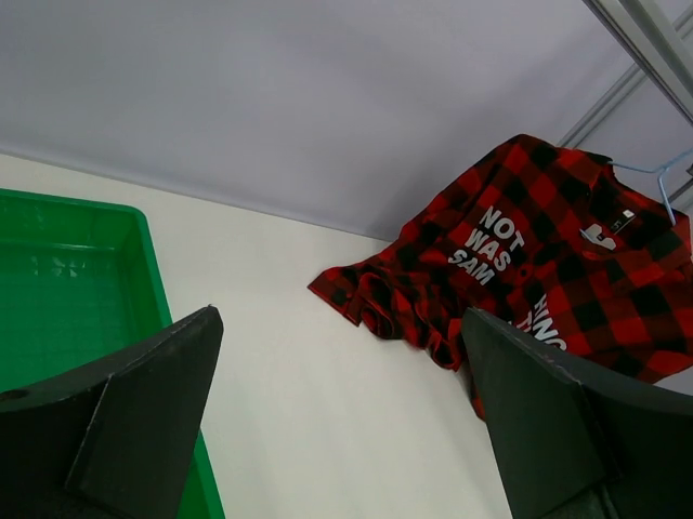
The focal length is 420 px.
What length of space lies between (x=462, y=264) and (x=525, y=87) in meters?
0.351

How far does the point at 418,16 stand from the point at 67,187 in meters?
0.540

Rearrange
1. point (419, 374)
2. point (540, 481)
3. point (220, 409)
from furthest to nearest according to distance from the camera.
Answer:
point (419, 374) > point (220, 409) > point (540, 481)

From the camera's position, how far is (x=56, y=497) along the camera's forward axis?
0.068 metres

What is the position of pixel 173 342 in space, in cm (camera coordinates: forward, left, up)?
(10.9, 4.5, -2.0)

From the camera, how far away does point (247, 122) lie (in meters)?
0.639

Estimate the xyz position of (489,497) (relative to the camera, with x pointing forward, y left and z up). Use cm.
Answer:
(56.9, -19.3, -32.0)

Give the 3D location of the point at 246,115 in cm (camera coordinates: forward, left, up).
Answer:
(63.0, 15.2, 22.2)

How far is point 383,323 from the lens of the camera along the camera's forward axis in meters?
0.686

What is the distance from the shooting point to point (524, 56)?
0.726 metres

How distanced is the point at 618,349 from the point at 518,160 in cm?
32.6

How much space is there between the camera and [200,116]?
1.987 ft

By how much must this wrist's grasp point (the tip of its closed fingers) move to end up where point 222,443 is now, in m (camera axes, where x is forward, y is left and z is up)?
(0.272, 0.124, -0.162)

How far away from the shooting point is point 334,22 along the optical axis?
0.573m

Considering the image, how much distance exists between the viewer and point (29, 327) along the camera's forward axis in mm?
393

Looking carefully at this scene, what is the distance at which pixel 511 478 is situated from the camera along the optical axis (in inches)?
4.28

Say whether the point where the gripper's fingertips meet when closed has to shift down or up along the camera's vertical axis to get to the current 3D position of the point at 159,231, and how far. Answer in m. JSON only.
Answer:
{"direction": "up", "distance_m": 0.063}

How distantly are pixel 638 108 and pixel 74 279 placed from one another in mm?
1008

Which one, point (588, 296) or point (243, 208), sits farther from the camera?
point (243, 208)

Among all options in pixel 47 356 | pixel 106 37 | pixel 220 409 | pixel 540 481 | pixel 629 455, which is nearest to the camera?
pixel 629 455

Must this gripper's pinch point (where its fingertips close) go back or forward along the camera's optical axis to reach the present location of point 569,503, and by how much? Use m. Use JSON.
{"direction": "back", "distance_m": 0.068}

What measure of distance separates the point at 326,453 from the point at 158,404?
1.380ft

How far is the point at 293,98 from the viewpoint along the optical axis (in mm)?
637

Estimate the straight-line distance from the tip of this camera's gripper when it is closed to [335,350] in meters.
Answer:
0.467

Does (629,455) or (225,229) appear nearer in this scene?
(629,455)

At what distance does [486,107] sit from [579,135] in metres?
0.271

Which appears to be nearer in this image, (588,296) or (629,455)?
(629,455)
